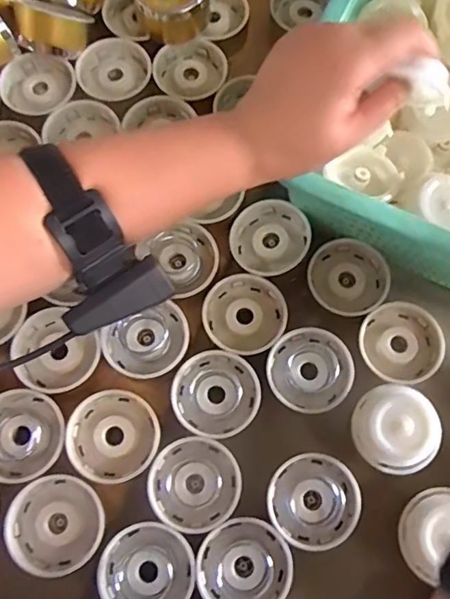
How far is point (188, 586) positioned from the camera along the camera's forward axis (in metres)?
0.350

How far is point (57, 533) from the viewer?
1.198ft

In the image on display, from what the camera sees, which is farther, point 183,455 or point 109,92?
point 109,92

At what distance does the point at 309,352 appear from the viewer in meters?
0.406

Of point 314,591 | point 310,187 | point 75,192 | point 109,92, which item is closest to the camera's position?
point 75,192

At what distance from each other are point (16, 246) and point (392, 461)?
288 millimetres

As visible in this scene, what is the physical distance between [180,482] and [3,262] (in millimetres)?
202

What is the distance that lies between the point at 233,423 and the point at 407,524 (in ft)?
0.483

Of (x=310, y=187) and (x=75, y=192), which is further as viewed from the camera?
(x=310, y=187)

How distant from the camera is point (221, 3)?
517 millimetres

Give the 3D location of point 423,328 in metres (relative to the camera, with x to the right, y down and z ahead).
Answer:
(0.165, 0.024, 0.415)

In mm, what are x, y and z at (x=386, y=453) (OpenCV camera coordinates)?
(117, 112, 360)

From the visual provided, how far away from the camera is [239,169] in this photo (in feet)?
1.033

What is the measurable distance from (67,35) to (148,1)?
78 millimetres

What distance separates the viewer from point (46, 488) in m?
0.382

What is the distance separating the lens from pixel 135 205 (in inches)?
11.99

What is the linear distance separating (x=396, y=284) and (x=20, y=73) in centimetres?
39.0

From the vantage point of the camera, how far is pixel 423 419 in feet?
1.183

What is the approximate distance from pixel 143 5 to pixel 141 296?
286 mm

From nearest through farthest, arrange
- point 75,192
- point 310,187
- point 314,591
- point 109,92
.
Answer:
1. point 75,192
2. point 310,187
3. point 314,591
4. point 109,92

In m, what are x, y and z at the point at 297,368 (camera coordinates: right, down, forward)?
(0.057, 0.055, 0.400)

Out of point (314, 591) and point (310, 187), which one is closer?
point (310, 187)

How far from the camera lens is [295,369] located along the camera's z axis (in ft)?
1.313
